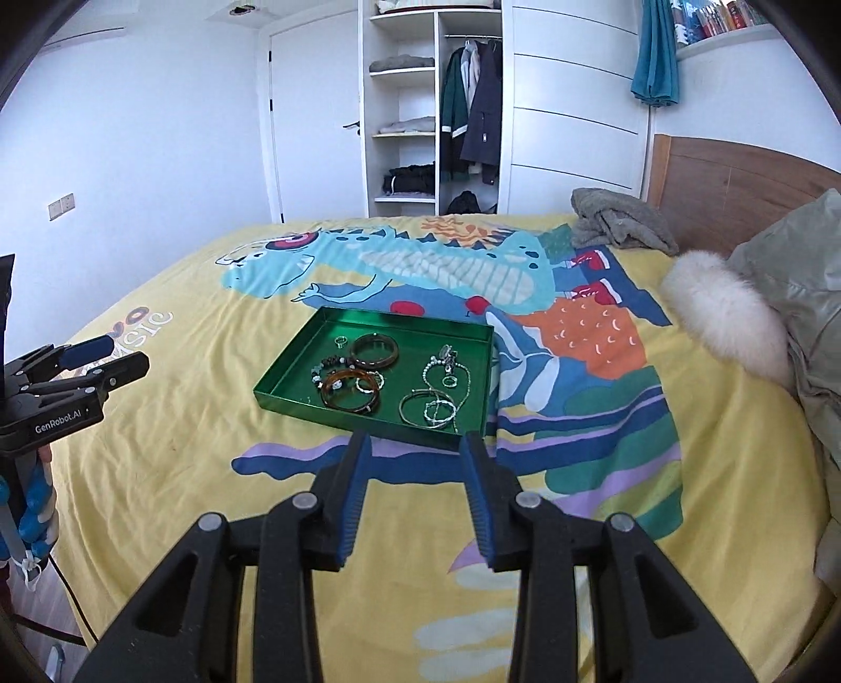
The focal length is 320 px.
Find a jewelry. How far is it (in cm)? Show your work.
Pixel: (372, 340)
Edges: (349, 351), (398, 351)
Size in pixels = 398 - 349 = 49 px
True size ~ 7.6 cm
Depth = focal length * true size / size in pixels = 320 * 7.6 / 49 = 49.6 cm
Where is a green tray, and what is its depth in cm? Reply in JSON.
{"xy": [305, 352], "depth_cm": 50.2}
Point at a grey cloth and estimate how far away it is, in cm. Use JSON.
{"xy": [614, 219], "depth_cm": 66.2}
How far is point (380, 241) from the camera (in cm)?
91.8
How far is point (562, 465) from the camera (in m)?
0.321
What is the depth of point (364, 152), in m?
1.441
